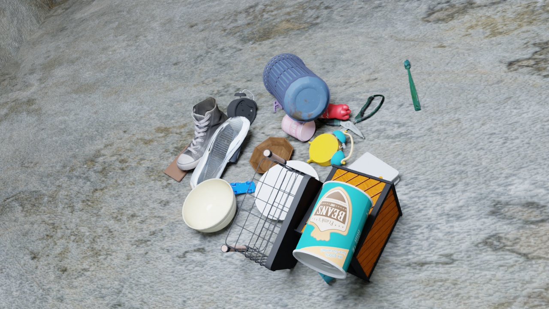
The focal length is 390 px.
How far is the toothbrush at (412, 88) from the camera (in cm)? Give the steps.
Opposite edges: (405, 60), (418, 110)
Real span across the view ≈ 14.4 cm
Span in the image = √((418 − 405)² + (110 − 60)²) = 52 px
Distance from the camera = focal length × real span ÷ span in the image = 390 × 14.4 ÷ 52 = 108.0 cm
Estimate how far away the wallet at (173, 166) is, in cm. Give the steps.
Opposite edges: (188, 145), (164, 172)
Real span across the view ≈ 11.6 cm
Span in the image = √((188 − 164)² + (172 − 145)²) = 36 px
Distance from the camera = focal length × real span ÷ span in the image = 390 × 11.6 ÷ 36 = 125.7 cm
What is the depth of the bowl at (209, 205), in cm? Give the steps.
Opposite edges: (182, 207), (236, 206)
Real span across the view ≈ 14.5 cm
Span in the image = √((236 − 182)² + (207 − 206)²) = 54 px
Distance from the camera = focal length × real span ÷ span in the image = 390 × 14.5 ÷ 54 = 104.7 cm
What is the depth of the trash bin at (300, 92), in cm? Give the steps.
Opposite edges: (268, 61), (322, 114)
Real span across the view ≈ 21.2 cm
Span in the image = √((322 − 268)² + (114 − 61)²) = 76 px
Distance from the camera = focal length × real span ÷ span in the image = 390 × 21.2 ÷ 76 = 108.8 cm
